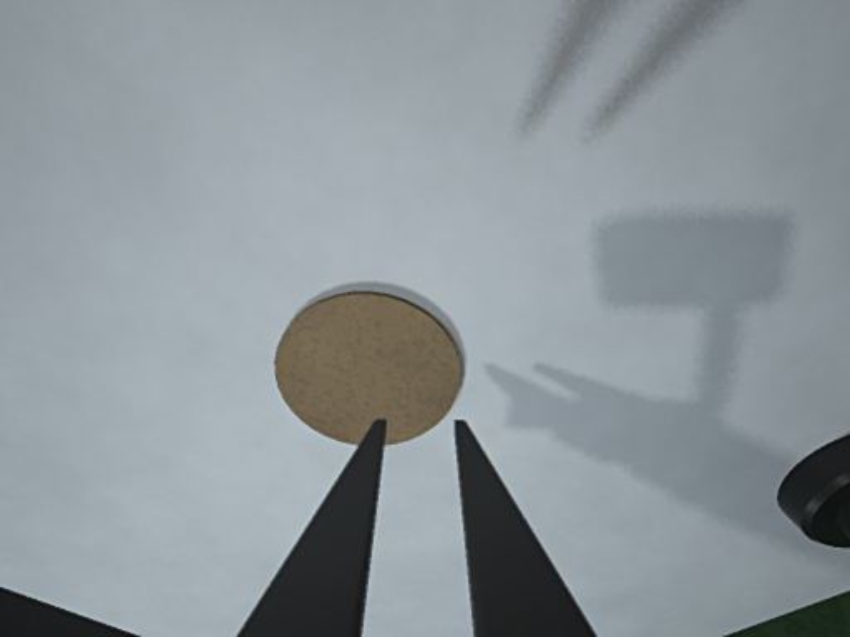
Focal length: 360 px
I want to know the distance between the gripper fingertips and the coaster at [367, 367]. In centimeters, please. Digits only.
7
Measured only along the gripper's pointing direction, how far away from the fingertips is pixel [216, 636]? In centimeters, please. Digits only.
6
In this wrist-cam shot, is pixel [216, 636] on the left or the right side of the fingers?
left
